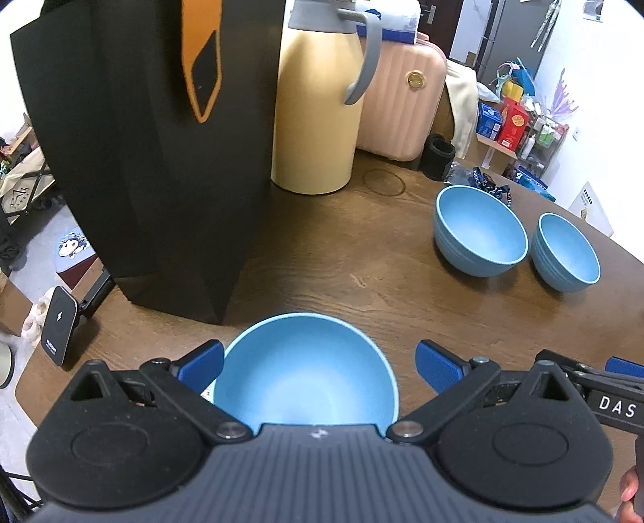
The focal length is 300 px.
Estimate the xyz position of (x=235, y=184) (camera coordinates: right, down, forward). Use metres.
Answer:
(-0.085, -0.083, 0.286)

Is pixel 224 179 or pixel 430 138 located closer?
pixel 224 179

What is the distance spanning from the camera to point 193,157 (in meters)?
0.184

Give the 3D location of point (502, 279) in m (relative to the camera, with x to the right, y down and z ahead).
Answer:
(0.281, 0.017, 0.402)

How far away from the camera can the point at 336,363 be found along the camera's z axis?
0.275m

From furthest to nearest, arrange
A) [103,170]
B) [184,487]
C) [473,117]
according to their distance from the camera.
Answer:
[473,117], [103,170], [184,487]

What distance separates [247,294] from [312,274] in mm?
85

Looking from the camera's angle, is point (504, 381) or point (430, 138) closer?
point (504, 381)

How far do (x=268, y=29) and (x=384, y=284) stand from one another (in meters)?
0.330

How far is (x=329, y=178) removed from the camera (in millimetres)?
445

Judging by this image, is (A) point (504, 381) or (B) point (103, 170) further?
(B) point (103, 170)

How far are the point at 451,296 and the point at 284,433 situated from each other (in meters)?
0.367

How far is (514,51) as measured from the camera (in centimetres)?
183.9

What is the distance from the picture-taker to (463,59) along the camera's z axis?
10.928ft

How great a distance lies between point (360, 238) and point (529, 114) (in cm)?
196.5

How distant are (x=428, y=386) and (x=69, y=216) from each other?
6.420 ft

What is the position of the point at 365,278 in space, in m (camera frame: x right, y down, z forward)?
(0.058, 0.013, 0.380)

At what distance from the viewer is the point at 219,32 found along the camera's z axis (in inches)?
5.90

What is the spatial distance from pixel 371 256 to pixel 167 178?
29.4 centimetres

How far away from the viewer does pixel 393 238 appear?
1.400 ft

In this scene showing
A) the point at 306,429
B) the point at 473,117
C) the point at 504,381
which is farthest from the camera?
the point at 473,117

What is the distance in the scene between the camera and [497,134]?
156.4 cm

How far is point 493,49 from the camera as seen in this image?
6.337ft
